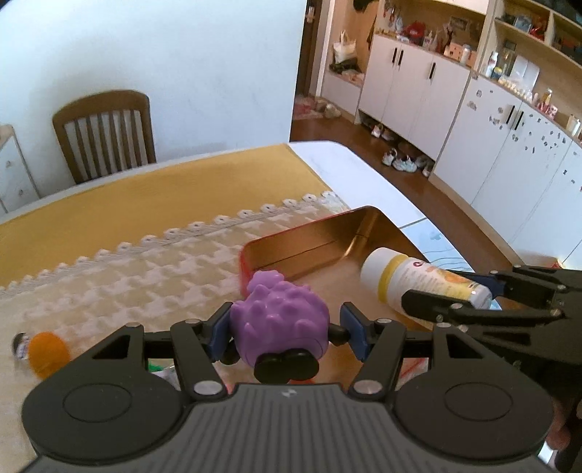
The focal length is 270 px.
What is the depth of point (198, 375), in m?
0.07
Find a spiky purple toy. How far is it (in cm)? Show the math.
Position in the image: (282, 316)
Opposite edges: (230, 321), (328, 310)
Apparent span = sqrt((328 - 230)**2 + (321 - 310)**2) = 99 px
True span ~ 4.7 cm
Distance from the camera = focal length * true span / apparent span = 270 * 4.7 / 99 = 12.8 cm
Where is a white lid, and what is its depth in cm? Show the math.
Position in the image: (373, 268)
Opposite edges: (364, 286), (389, 248)
Apparent span = sqrt((389 - 364)**2 + (286 - 248)**2) = 45 px
True span ~ 3.7 cm
Distance from the camera = focal length * true span / apparent span = 270 * 3.7 / 45 = 22.2 cm
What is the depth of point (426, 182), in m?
1.91
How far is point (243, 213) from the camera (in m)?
0.38
